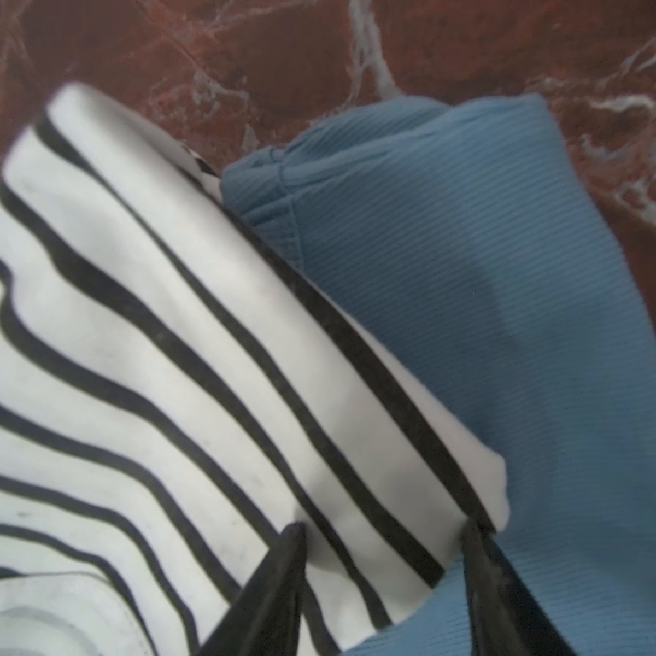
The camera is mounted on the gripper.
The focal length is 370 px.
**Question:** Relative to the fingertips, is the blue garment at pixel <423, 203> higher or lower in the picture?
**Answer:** higher

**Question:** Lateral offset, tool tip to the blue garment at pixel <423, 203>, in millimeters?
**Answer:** 10 mm to the right

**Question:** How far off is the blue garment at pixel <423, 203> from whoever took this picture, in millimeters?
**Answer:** 89 mm

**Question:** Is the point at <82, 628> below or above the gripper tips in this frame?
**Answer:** below

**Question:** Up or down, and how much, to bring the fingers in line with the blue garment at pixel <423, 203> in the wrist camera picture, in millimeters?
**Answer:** 74 mm up

